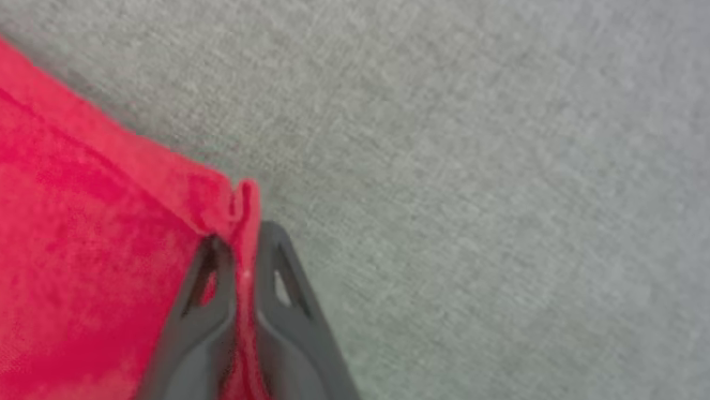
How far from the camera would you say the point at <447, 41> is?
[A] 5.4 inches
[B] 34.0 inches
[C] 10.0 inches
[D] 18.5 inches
A

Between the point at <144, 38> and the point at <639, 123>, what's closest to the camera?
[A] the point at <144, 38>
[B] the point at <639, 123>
A

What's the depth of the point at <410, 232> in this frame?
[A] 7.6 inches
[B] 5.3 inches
B

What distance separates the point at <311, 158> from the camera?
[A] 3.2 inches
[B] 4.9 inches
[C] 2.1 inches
B

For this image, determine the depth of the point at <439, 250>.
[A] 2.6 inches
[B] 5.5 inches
B

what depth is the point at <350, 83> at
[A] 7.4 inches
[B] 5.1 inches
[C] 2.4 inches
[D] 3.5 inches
B

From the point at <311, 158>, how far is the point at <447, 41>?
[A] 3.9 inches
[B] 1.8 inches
B

